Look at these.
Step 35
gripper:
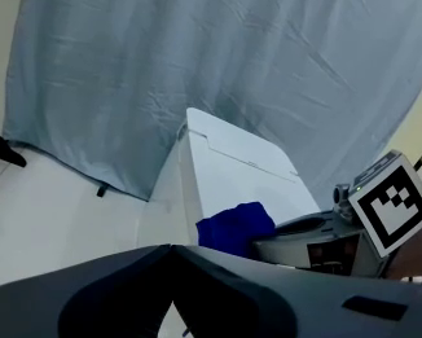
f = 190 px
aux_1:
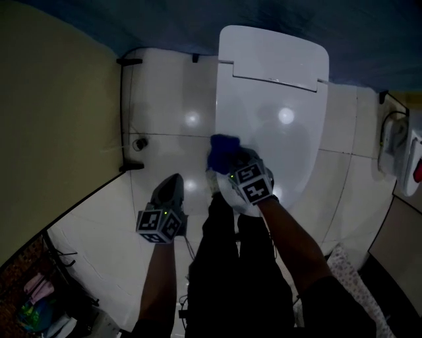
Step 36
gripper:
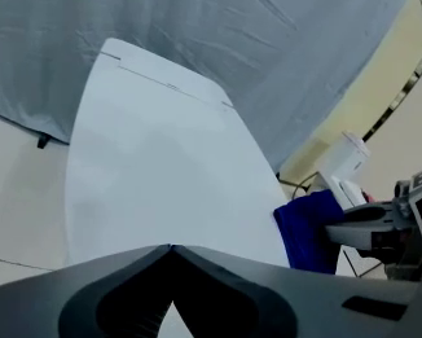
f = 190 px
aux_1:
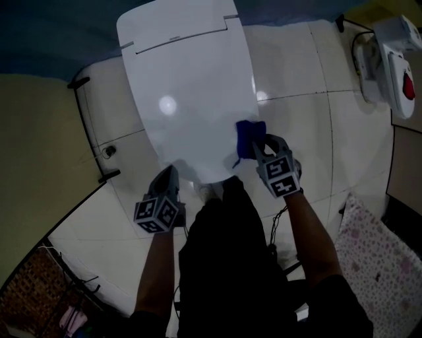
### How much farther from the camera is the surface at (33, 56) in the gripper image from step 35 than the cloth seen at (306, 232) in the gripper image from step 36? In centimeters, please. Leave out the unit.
12.8

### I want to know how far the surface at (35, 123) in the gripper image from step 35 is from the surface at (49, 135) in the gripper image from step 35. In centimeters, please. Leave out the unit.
7.6

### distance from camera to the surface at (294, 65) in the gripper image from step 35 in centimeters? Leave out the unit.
63.3

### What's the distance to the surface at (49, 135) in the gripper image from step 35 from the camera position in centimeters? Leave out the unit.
61.2

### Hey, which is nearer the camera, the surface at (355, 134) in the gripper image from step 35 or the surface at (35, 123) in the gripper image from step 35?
surface at (35, 123) in the gripper image from step 35

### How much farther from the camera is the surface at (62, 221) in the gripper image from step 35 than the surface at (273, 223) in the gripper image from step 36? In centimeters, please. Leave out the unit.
24.6

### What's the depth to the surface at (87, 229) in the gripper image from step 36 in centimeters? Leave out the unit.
14.2

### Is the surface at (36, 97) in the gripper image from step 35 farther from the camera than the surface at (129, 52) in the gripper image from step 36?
yep

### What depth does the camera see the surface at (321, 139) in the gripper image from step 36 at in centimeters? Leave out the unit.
142.6

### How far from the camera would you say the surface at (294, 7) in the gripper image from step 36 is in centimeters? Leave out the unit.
61.5

